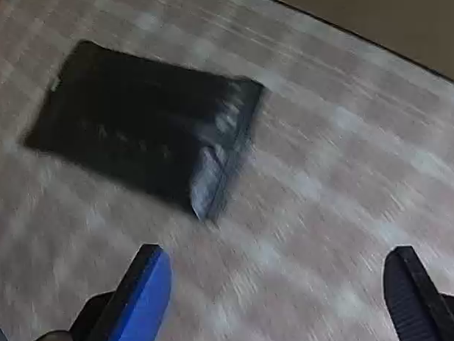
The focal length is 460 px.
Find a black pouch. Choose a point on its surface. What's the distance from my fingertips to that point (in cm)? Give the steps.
Where the fingertips would meet: pixel (280, 256), depth: about 12.9 cm
Black pouch: pixel (162, 128), depth: about 23.9 cm
Ahead = object depth - fingertip depth = 23.9 - 12.9 = 11.0 cm
Right of the fingertips: about -6.3 cm
Down from the fingertips: about -3.8 cm
Straight-line distance = sqrt(ahead^2 + right^2 + down^2) = sqrt(11.0^2 + (-6.3)^2 + (-3.8)^2) = 13.2 cm
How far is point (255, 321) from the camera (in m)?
0.206
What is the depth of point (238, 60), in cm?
25.2
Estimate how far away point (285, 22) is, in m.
0.254
